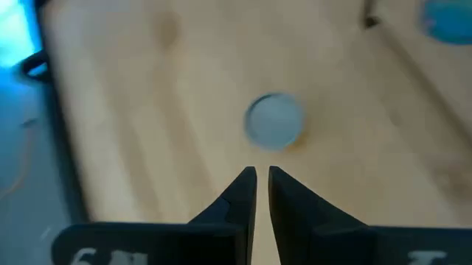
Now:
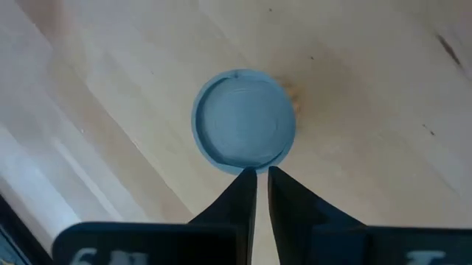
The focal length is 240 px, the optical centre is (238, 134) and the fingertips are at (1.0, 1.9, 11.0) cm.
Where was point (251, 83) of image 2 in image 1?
[281, 100]
